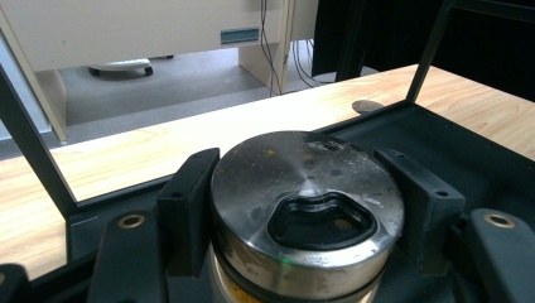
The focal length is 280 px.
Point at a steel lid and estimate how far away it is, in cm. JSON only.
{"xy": [307, 202], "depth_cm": 7.4}
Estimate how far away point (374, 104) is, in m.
0.359
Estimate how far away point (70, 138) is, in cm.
132.9
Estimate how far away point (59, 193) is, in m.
0.186
